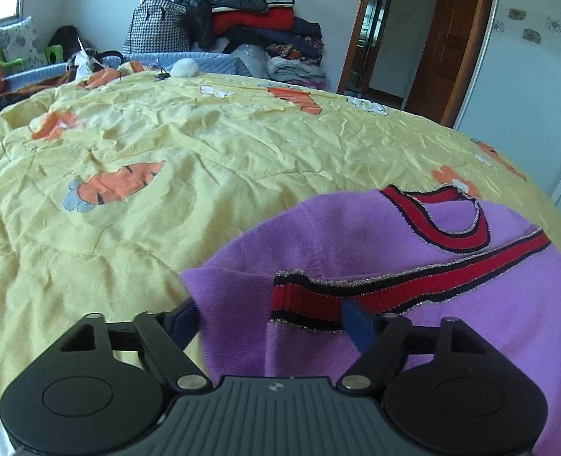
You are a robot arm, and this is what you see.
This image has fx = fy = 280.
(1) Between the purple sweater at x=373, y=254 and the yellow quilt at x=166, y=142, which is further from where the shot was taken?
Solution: yellow quilt
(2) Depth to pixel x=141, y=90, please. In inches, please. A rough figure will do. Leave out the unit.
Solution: 16
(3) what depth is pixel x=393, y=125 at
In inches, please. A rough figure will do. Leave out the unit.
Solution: 20
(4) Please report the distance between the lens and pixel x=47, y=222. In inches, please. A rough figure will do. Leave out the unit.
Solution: 6
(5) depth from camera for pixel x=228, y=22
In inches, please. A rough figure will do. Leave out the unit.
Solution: 55
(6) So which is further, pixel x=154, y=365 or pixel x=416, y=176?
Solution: pixel x=416, y=176
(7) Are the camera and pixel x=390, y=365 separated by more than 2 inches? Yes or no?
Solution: yes
